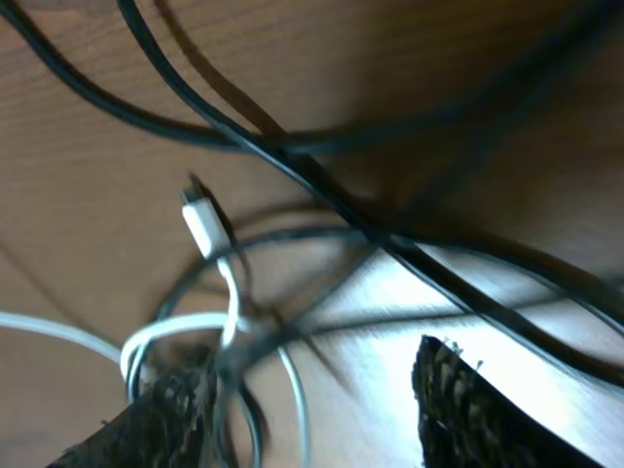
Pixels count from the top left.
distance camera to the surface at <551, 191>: 110 mm.
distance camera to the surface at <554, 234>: 112 mm.
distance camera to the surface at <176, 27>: 135 mm.
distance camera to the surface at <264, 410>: 167 mm.
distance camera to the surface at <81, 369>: 203 mm.
